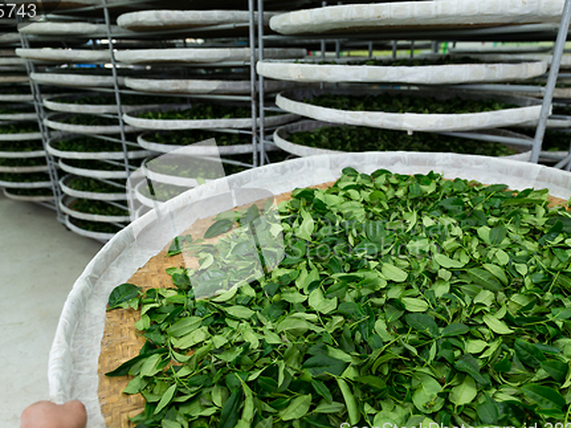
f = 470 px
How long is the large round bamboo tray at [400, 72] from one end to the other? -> 3.2 feet.
